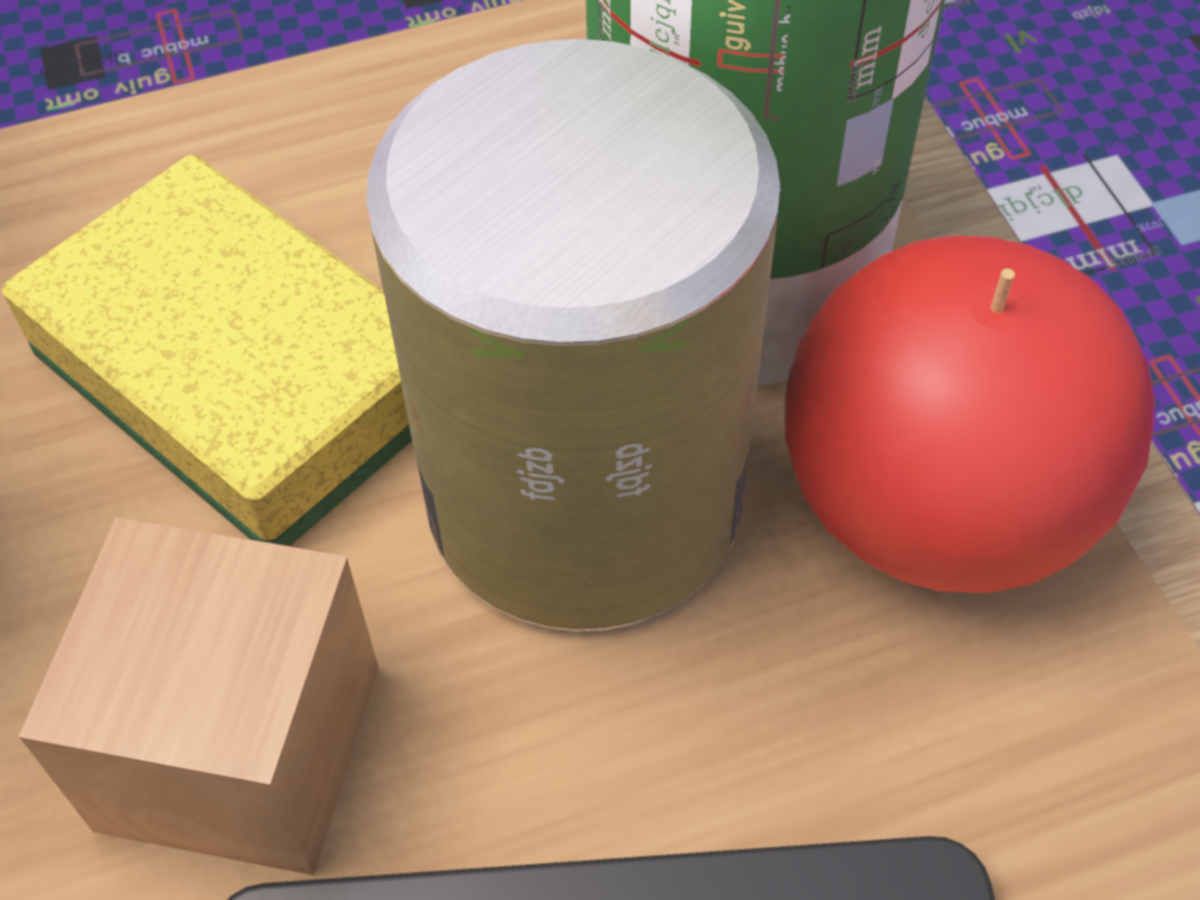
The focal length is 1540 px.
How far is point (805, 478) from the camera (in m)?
0.326
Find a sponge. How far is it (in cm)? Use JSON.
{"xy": [223, 348], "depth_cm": 35.7}
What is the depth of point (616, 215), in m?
0.267
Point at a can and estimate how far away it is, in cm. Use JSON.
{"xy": [578, 322], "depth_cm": 25.5}
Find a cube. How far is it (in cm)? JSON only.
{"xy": [207, 695], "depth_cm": 28.4}
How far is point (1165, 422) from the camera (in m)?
1.178
